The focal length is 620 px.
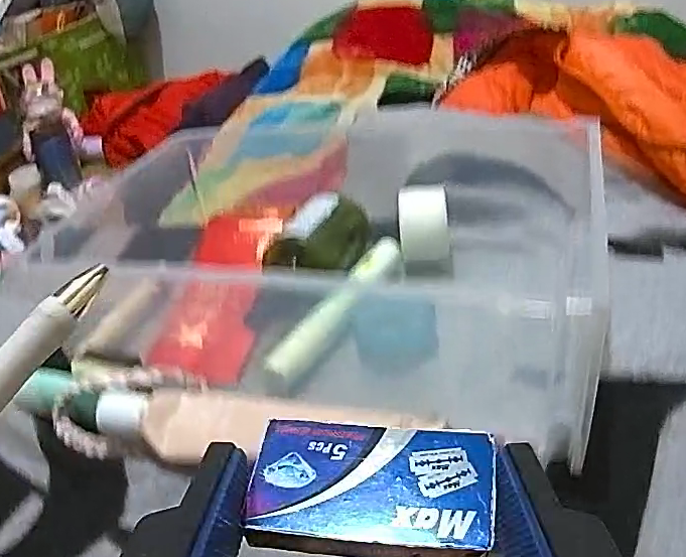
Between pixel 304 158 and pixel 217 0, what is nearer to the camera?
pixel 304 158

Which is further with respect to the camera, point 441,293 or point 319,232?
point 319,232

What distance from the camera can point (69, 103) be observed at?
1625mm

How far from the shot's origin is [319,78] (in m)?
0.859

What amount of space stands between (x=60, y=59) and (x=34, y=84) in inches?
19.36

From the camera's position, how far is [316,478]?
0.115 metres

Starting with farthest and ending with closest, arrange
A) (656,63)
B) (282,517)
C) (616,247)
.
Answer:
(656,63) > (616,247) > (282,517)

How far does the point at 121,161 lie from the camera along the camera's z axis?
1268 mm

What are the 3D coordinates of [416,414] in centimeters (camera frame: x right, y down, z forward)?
(2.8, 5.2, 23.2)

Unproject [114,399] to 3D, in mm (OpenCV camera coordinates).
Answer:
(-97, 50, 249)

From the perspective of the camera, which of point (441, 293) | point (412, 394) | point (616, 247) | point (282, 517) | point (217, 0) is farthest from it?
point (217, 0)

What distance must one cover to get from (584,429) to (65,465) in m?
0.214

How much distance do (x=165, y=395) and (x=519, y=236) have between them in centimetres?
20.9

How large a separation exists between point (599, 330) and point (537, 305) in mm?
22

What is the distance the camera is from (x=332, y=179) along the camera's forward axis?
14.29 inches

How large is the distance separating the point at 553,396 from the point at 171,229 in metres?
0.264

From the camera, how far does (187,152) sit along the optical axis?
389 millimetres

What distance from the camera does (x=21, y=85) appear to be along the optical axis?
122.1cm

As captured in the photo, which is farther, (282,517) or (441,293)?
(441,293)

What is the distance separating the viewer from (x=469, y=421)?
0.225m

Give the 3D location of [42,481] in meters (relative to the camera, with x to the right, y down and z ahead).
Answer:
(-0.132, 0.087, 0.240)

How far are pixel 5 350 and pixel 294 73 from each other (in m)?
0.815

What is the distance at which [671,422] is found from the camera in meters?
0.220
